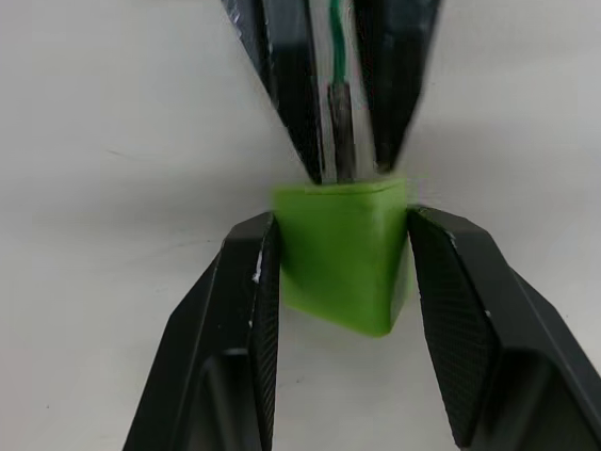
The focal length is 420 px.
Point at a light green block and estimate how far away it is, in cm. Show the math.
Pixel: (343, 231)
Edges: (339, 185), (349, 328)
Span in pixels = sqrt((349 - 339)^2 + (328 - 185)^2) = 143 px
Real span: about 3.0 cm
Depth = focal length * real span / span in pixels = 420 * 3.0 / 143 = 8.8 cm
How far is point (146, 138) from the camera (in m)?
0.10
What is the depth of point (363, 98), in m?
0.10
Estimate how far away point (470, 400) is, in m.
0.06
